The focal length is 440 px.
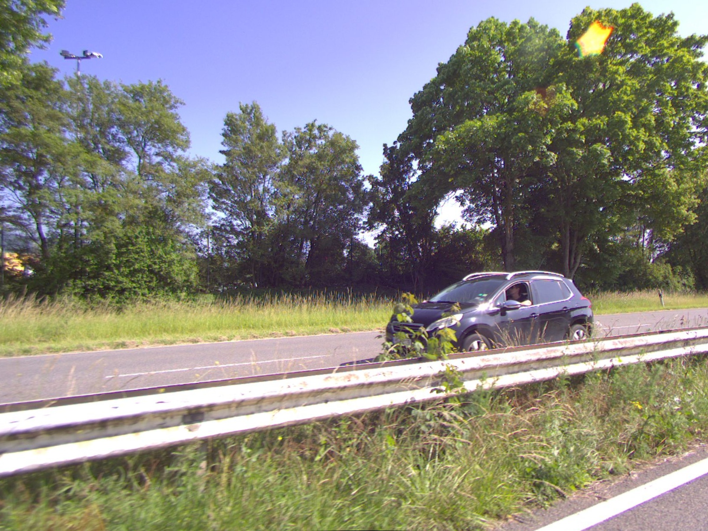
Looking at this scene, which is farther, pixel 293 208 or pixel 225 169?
pixel 293 208

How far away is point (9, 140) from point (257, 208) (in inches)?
452

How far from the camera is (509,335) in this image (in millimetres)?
5246

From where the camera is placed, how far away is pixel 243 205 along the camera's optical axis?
90.2ft

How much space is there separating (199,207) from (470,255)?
22.9 meters

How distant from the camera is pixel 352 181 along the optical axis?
30.5 m

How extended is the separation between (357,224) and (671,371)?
28.6 m

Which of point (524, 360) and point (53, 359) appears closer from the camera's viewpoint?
point (524, 360)

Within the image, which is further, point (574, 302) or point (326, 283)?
point (326, 283)

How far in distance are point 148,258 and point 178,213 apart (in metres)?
2.73

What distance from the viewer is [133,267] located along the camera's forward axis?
875 inches

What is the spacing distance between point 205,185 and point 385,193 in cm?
1165

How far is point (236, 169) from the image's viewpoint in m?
25.4

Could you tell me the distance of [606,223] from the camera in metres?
27.1

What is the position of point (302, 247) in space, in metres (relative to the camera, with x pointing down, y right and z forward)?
(-1.24, -3.71, 31.30)

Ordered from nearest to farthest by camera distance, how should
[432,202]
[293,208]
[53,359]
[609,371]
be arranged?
1. [609,371]
2. [53,359]
3. [432,202]
4. [293,208]

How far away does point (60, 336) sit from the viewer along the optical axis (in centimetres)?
1167

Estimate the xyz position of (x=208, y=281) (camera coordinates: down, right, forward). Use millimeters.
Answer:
(963, -8935, 27017)

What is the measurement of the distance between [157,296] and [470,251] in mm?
25321

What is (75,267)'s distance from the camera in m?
22.0

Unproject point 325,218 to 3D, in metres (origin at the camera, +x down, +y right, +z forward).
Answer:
(-2.57, -1.65, 25.08)

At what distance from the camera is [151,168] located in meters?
24.0

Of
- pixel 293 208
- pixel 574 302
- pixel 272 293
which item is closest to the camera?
pixel 574 302
